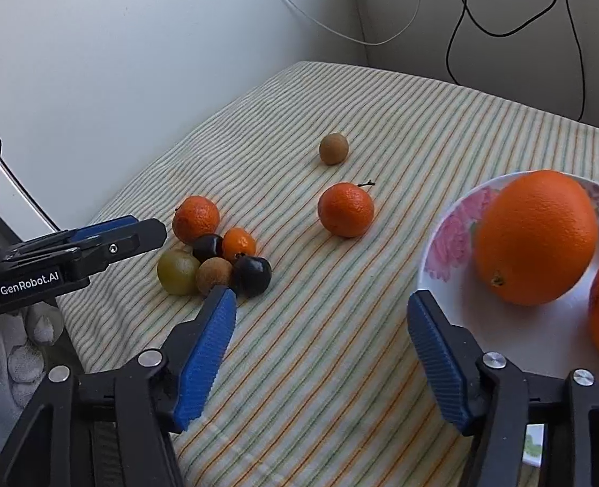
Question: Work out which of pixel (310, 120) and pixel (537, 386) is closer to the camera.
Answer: pixel (537, 386)

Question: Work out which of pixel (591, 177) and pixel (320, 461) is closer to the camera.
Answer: pixel (320, 461)

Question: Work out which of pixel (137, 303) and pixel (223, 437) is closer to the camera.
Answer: pixel (223, 437)

